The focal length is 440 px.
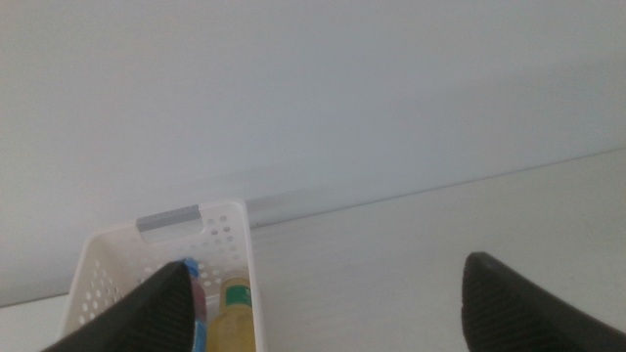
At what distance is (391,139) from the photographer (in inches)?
25.24

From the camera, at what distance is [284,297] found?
0.588 metres

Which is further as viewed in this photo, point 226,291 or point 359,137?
point 359,137

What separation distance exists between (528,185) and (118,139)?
0.596 metres

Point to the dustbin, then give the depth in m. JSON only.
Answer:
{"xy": [224, 238], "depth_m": 0.555}

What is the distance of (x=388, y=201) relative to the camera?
0.708m

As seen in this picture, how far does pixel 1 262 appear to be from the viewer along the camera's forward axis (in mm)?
662

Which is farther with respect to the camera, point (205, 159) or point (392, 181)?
point (392, 181)

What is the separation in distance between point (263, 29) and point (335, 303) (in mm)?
348

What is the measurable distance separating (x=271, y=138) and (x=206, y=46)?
0.149 meters

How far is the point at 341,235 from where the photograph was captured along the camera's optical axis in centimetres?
66.4

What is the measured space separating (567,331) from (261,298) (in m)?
0.545

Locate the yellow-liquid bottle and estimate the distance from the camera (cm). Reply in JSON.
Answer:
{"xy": [235, 318], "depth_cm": 51.1}

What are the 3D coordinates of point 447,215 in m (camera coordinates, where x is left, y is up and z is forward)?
(-0.194, -0.056, 0.664)

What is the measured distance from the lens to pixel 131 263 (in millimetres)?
561

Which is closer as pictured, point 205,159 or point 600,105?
point 205,159

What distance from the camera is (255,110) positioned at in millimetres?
577

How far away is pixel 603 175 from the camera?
680 millimetres

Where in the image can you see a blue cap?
(191, 268)

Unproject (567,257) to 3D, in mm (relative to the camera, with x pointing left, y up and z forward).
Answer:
(-321, -102, 572)
